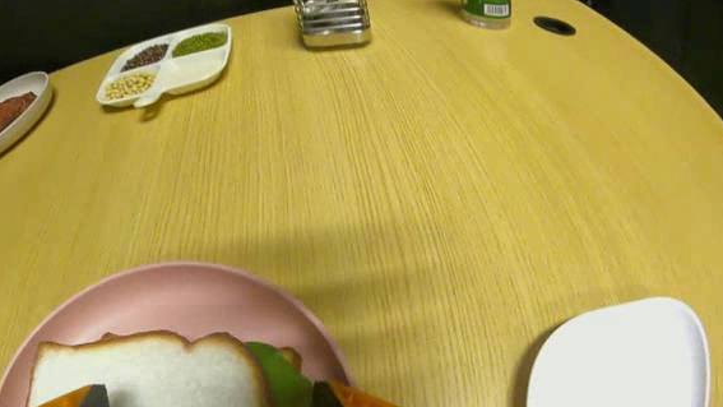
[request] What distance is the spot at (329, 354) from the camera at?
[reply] Roughly 18.9 centimeters
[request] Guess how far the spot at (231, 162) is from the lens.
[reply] Roughly 31.5 centimeters
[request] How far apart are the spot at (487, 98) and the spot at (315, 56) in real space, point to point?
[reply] Roughly 18.2 centimeters
